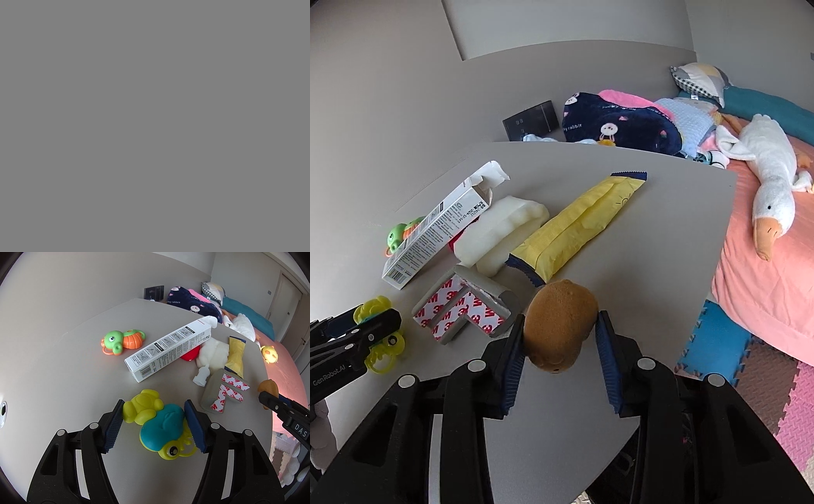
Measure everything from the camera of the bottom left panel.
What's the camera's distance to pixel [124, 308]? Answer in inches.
12.8 inches
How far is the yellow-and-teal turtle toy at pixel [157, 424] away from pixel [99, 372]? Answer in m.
0.121 metres
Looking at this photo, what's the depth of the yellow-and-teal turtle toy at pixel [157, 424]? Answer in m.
0.094 metres
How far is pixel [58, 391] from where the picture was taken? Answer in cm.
13.6 centimetres
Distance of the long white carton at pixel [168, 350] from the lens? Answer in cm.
14.8 centimetres
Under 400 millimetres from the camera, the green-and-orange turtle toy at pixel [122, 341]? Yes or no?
yes
